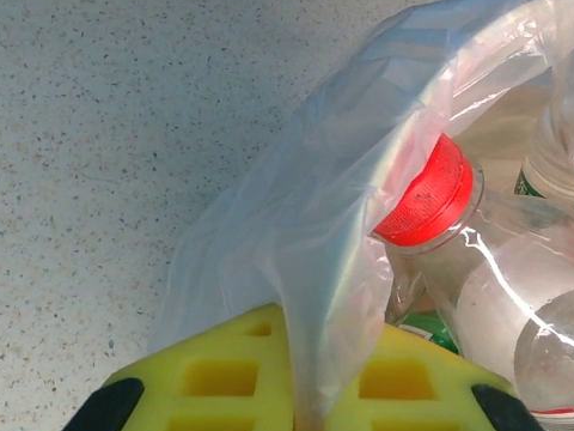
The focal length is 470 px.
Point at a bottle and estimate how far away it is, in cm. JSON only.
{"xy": [543, 299], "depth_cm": 11.6}
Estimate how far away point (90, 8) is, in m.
0.384
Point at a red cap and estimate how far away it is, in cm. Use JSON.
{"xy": [434, 202], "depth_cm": 10.7}
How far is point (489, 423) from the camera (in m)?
0.055
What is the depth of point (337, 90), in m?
0.111
